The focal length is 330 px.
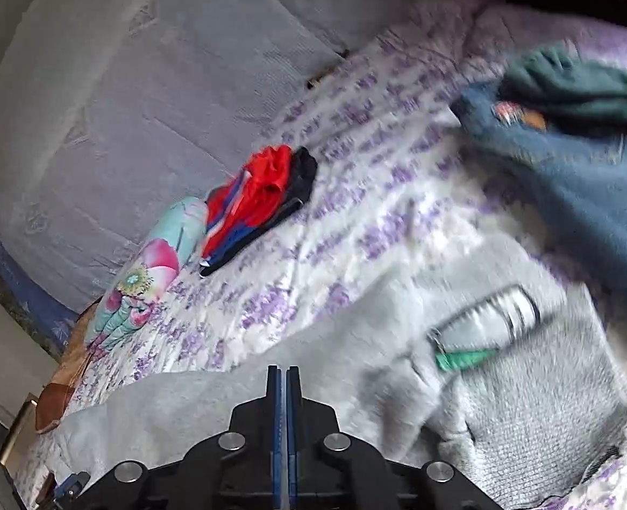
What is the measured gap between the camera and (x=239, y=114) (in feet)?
2.662

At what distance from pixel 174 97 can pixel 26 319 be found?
1.713 metres

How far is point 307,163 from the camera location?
0.608 metres

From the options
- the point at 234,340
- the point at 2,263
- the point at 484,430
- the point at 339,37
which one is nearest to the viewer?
the point at 484,430

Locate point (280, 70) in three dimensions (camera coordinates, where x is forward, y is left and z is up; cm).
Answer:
(72.1, 6.9, 45.8)

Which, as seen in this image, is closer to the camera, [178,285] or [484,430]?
[484,430]

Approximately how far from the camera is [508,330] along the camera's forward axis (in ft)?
0.405

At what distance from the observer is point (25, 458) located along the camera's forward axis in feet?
2.177

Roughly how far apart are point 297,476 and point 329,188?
0.453 metres

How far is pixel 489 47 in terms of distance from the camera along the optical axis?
44.8 centimetres

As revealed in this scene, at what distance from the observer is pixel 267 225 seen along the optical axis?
1.820ft

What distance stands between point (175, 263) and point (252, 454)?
782mm

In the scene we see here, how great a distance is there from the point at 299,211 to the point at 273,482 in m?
0.477

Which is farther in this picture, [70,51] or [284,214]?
[70,51]

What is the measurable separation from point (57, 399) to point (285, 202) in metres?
0.923

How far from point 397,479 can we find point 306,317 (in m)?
0.229

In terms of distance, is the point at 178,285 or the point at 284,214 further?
the point at 178,285

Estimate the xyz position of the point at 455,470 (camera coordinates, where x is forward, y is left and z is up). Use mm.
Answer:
(60, -35, -49)

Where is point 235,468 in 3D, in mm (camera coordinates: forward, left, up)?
(65, 18, -50)

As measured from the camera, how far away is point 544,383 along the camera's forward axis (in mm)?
105

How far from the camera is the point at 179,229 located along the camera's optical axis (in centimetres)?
85.3

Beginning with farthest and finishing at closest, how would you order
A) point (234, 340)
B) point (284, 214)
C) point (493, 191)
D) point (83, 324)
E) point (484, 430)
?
point (83, 324)
point (284, 214)
point (234, 340)
point (493, 191)
point (484, 430)

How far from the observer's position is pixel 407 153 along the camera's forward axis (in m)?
0.395
